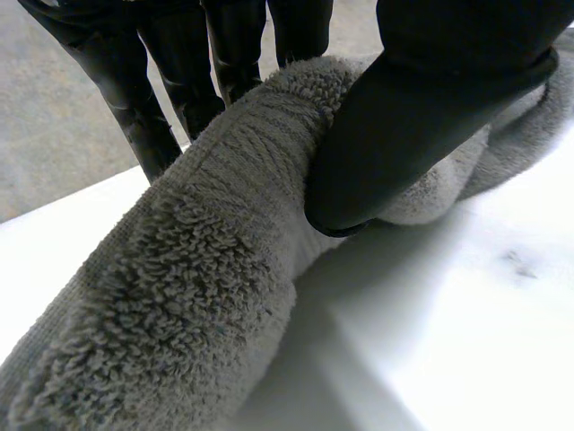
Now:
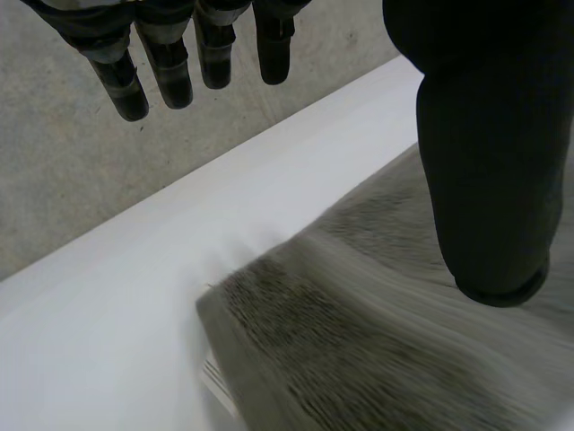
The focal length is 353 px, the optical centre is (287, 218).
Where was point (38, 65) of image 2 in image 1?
[44, 56]
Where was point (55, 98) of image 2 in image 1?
[55, 83]
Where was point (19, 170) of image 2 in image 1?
[20, 137]
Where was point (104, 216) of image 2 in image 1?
[86, 183]
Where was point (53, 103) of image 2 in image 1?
[53, 87]
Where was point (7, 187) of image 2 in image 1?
[10, 149]
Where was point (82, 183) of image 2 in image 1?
[71, 153]
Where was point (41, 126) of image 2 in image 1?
[42, 104]
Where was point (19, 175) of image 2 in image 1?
[20, 141]
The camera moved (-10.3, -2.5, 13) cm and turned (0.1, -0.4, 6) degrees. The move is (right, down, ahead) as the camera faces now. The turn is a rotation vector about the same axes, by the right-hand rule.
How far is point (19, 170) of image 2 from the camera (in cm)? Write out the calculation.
In image 1: (20, 137)
Lens distortion: small
Without the rotation = (20, 137) rotated by (-0.1, 0.4, -6) degrees = (17, 166)
Parallax in y = 166 - 170 = -4 px, too small to triangulate
Depth: about 51.1 cm
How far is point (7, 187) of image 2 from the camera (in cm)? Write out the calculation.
In image 1: (10, 149)
Lens distortion: small
Without the rotation = (10, 149) rotated by (-0.1, 0.4, -6) degrees = (8, 179)
Parallax in y = 179 - 187 = -8 px, too small to triangulate
Depth: about 51.1 cm
